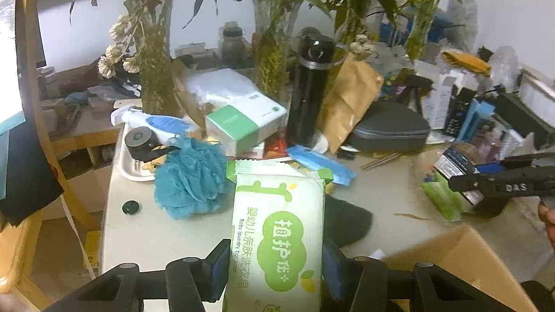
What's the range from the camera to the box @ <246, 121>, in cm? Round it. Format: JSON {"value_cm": 51}
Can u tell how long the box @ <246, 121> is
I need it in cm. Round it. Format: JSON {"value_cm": 14}
